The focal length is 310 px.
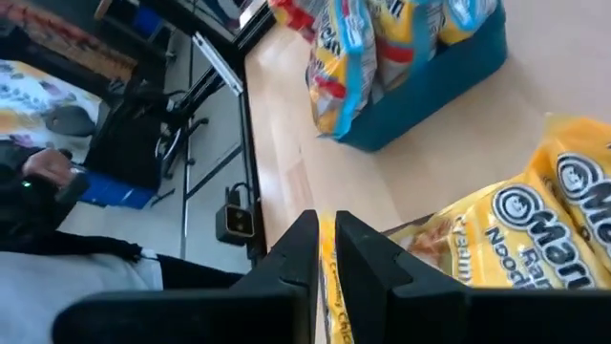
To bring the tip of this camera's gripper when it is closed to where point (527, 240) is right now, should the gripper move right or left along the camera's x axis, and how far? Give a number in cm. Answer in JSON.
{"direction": "right", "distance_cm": 9.9}

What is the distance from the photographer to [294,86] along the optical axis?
1.683 ft

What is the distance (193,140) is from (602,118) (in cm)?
307.4

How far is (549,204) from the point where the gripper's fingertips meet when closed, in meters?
0.111

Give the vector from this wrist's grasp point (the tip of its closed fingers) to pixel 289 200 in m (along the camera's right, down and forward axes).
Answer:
(-0.029, 0.020, 0.313)

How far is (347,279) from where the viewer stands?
0.093 meters

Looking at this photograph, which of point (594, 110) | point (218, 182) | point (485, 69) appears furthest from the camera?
point (218, 182)

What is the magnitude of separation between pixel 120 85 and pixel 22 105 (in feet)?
8.810

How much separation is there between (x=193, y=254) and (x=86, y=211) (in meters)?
3.084

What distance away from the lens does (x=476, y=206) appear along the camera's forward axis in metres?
0.173

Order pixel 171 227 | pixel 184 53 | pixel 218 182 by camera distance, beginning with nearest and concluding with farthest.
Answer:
1. pixel 218 182
2. pixel 171 227
3. pixel 184 53

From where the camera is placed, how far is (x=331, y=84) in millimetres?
265

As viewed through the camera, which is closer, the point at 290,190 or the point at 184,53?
the point at 290,190

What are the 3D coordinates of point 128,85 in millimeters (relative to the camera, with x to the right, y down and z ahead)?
(-415, -205, 731)

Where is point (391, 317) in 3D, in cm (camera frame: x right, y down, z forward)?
(1.8, 2.9, 6.2)

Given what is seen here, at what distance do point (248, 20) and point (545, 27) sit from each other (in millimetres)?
586

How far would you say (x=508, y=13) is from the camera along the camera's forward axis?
0.975ft

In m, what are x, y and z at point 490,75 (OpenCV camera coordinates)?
(0.175, -0.090, 0.288)

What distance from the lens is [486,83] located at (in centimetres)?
28.8

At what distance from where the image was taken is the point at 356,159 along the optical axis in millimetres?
364

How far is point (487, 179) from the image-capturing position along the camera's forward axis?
10.14 inches

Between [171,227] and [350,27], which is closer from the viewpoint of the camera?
[350,27]

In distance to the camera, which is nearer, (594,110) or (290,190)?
(594,110)

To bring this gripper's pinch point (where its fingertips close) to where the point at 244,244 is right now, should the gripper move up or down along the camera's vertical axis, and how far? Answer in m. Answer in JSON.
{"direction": "down", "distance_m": 0.080}

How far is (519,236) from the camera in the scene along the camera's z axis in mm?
153

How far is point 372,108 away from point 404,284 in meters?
0.245

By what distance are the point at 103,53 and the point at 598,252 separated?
4.471 metres
